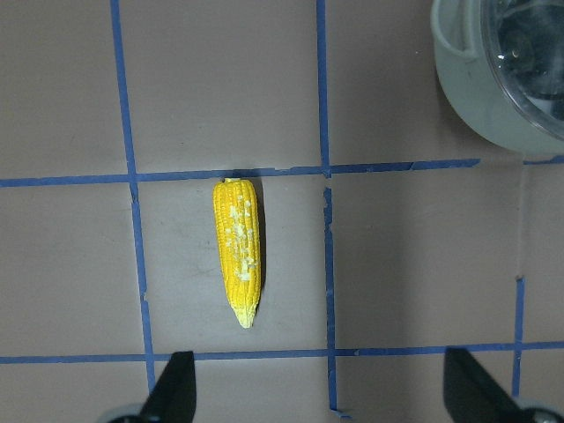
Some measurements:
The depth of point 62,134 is 49.4cm.
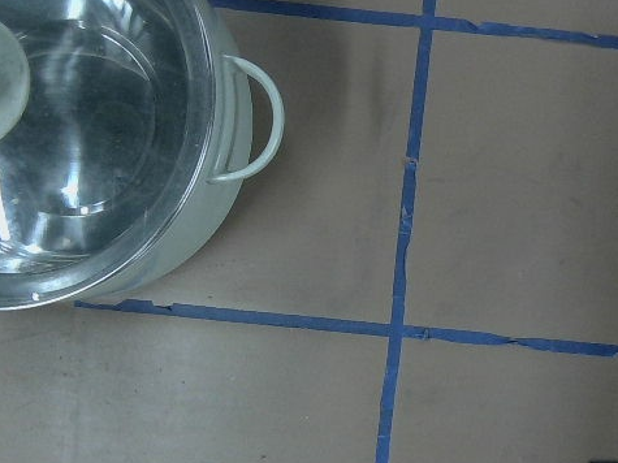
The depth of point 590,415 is 45.4cm.
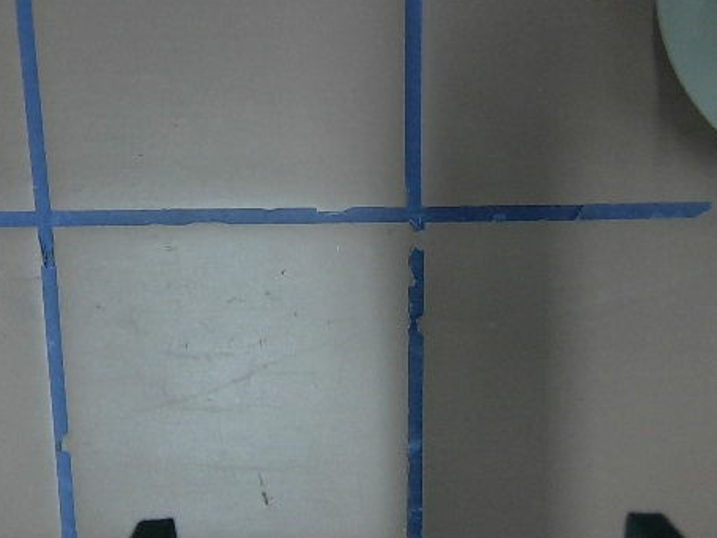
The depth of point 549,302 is 47.1cm.
